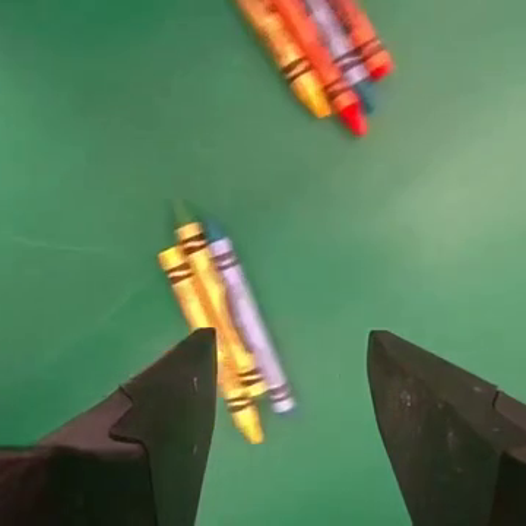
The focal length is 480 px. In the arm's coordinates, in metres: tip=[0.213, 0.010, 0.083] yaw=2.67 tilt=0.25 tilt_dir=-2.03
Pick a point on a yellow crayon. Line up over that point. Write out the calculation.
Yellow crayon: at (174, 263)
Spot straight below the gripper: (276, 290)
Gap right in the picture ≈ -0.043 m
Gap up in the picture ≈ 0.013 m
Picture right, in the arm's axes = (cos(yaw), sin(yaw)) = (cos(2.67), sin(2.67)) = (-0.891, 0.454)
Picture up, in the arm's axes = (-sin(yaw), cos(yaw)) = (-0.454, -0.891)
Move = gap right × picture right + gap up × picture up = -0.043 × (-0.891, 0.454) + 0.013 × (-0.454, -0.891) = (0.032, -0.031) m
Target = tip + move = (0.213, 0.010) + (0.032, -0.031) = (0.245, -0.021) m
Distance to move = √(0.032² + (-0.031)²) = 0.045 m
Lined up to begin with (within 0.02 m)? 0.045 ≥ 0.02, so no
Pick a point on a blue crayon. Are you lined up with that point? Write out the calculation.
Blue crayon: at (241, 301)
Spot straight below the gripper: (276, 290)
Gap right in the picture ≈ -0.015 m
Gap up in the picture ≈ -0.003 m
Picture right, in the arm's axes = (cos(yaw), sin(yaw)) = (cos(2.67), sin(2.67)) = (-0.891, 0.454)
Picture up, in the arm's axes = (-sin(yaw), cos(yaw)) = (-0.454, -0.891)
Move = gap right × picture right + gap up × picture up = -0.015 × (-0.891, 0.454) + (-0.003) × (-0.454, -0.891) = (0.015, -0.004) m
Target = tip + move = (0.213, 0.010) + (0.015, -0.004) = (0.228, 0.006) m
Distance to move = √(0.015² + (-0.004)²) = 0.016 m
Lined up (within 0.02 m)? 0.016 < 0.02, so yes
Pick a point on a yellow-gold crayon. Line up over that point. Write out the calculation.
Yellow-gold crayon: at (193, 241)
Spot straight below the gripper: (276, 290)
Gap right in the picture ≈ -0.035 m
Gap up in the picture ≈ 0.022 m
Picture right, in the arm's axes = (cos(yaw), sin(yaw)) = (cos(2.67), sin(2.67)) = (-0.891, 0.454)
Picture up, in the arm's axes = (-sin(yaw), cos(yaw)) = (-0.454, -0.891)
Move = gap right × picture right + gap up × picture up = -0.035 × (-0.891, 0.454) + 0.022 × (-0.454, -0.891) = (0.021, -0.035) m
Target = tip + move = (0.213, 0.010) + (0.021, -0.035) = (0.234, -0.025) m
Distance to move = √(0.021² + (-0.035)²) = 0.041 m
Lined up to begin with (within 0.02 m)? 0.041 ≥ 0.02, so no
